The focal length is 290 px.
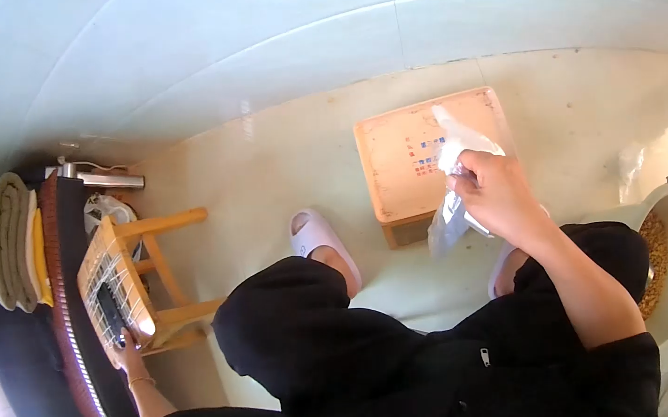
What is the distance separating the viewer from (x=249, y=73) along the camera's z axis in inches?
24.33

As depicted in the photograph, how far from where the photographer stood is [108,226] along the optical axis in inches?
20.25

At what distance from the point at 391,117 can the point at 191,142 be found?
70.2cm

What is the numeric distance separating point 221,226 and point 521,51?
1.055 metres

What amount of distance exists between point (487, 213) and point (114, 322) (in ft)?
2.579

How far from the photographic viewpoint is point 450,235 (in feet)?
1.126

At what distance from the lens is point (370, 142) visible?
61.5 centimetres

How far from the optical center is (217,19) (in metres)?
0.507

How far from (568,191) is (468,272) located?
1.138 feet

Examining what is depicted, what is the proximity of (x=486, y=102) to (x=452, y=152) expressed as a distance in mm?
335

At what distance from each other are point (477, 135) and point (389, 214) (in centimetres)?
28.4

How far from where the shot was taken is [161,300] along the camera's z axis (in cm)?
95.2

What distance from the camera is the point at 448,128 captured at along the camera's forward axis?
0.336 meters

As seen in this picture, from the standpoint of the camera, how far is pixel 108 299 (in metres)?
0.516

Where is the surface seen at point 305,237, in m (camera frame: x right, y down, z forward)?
(-0.071, 0.072, 0.724)

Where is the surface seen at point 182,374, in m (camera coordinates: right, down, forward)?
(-0.597, 0.651, 0.875)

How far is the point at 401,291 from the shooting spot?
2.270 feet

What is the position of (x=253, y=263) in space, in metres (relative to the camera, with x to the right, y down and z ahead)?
(-0.240, 0.165, 0.831)
